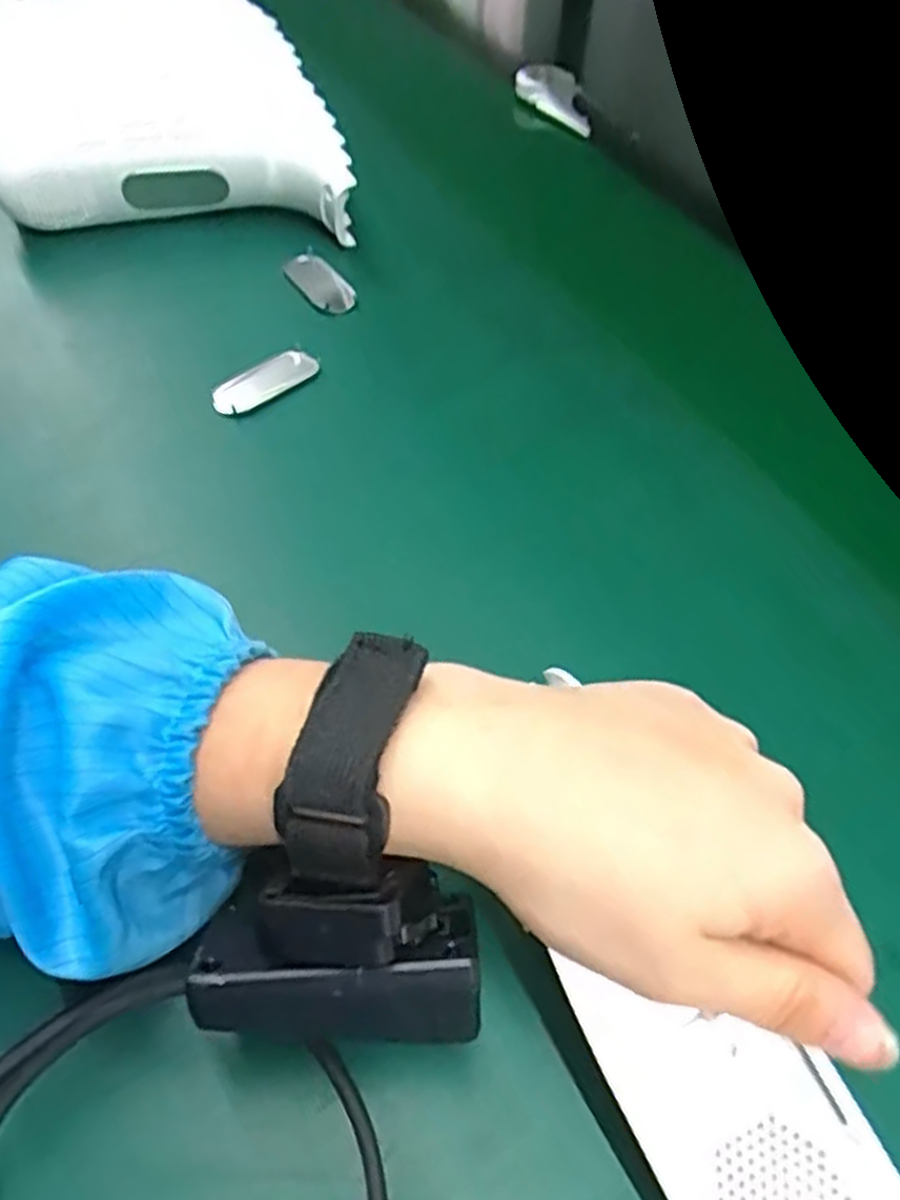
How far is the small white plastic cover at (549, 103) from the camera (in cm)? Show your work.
Endpoints: (513, 81), (590, 122)
Actual size ≈ 6.8 cm
Apparent size = √((590 - 513)² + (122 - 81)²) = 87 px
Focal length ≈ 840 px
Depth = focal length · actual size / apparent size = 840 · 6.8 / 87 = 65.7 cm
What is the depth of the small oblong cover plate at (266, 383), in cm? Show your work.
Endpoints: (214, 409), (312, 357)
Actual size ≈ 5.6 cm
Apparent size = √((312 - 214)² + (409 - 357)²) = 111 px
Depth = focal length · actual size / apparent size = 840 · 5.6 / 111 = 42.4 cm
